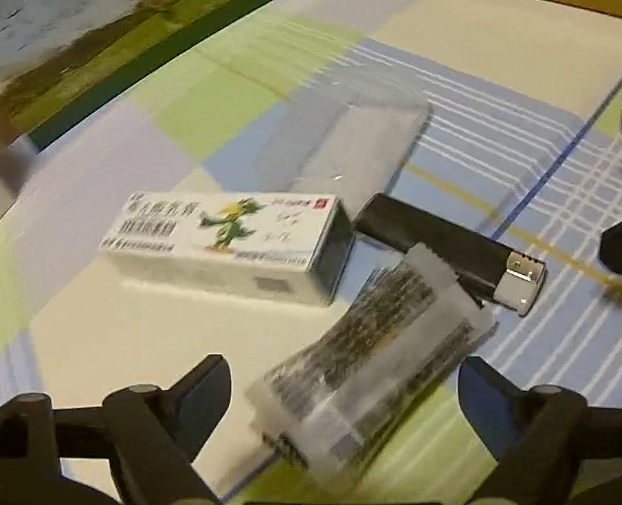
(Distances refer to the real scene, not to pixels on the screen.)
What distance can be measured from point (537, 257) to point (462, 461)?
86mm

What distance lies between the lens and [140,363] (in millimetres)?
228

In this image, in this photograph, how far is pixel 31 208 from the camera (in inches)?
14.16

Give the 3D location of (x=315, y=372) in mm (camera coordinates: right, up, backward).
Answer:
(1, -40, -167)

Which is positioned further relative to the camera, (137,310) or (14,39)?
(14,39)

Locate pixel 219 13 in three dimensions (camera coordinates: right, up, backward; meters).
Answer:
(-0.085, 0.213, -0.421)

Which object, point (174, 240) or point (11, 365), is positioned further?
point (11, 365)

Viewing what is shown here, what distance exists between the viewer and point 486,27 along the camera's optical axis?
0.974 ft

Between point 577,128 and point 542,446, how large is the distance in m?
0.197

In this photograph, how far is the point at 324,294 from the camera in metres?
0.205

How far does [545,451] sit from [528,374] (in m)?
0.100

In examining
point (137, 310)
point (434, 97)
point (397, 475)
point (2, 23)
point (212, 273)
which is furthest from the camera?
point (2, 23)

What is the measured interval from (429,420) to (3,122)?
1.577 ft

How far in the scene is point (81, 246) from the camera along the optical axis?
0.989ft

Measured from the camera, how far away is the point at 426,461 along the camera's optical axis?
15.9 cm

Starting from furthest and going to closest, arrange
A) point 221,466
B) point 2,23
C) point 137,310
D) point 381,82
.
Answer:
point 2,23 > point 381,82 > point 137,310 > point 221,466

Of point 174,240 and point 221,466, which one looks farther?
point 174,240

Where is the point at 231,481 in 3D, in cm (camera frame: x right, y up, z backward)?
(-3.0, -8.6, -17.8)

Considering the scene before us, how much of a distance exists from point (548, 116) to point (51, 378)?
290mm

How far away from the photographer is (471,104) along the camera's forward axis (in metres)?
0.256

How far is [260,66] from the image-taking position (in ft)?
1.172

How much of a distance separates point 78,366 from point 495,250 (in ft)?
0.679

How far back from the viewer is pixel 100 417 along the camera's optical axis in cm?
9.1
